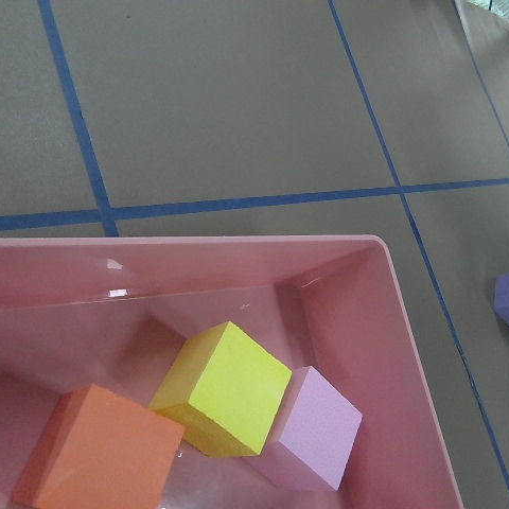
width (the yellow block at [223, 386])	81 mm
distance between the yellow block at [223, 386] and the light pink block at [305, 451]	75 mm
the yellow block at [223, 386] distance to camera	311 mm
